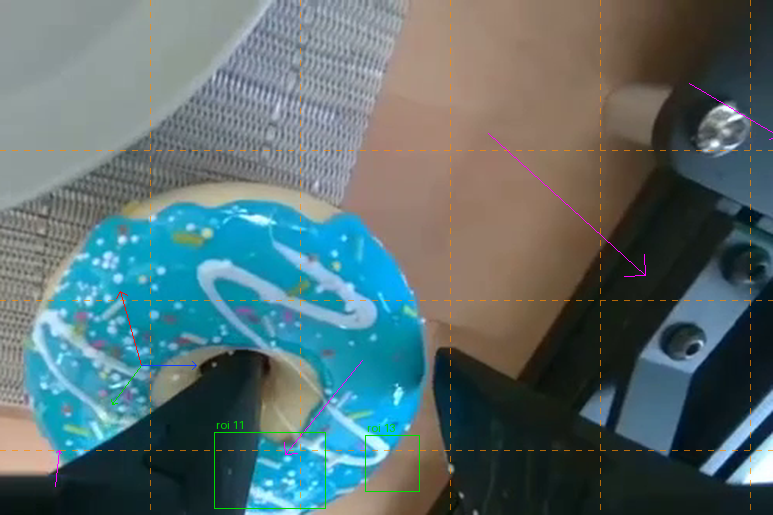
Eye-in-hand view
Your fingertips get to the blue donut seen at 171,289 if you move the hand 0.035 meters to the left, 0.025 meters up and 0.016 meters back.
